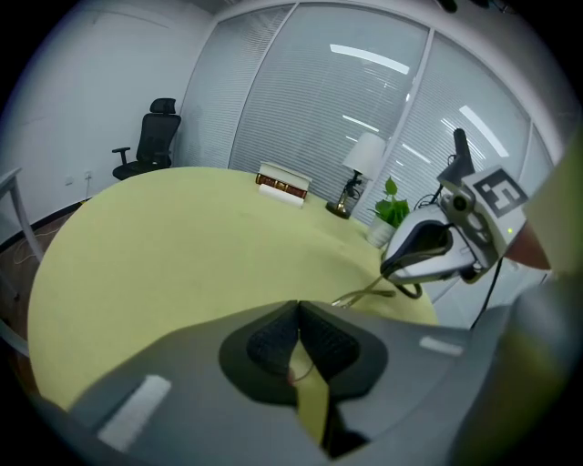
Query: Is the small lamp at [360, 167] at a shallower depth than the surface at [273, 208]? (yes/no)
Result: No
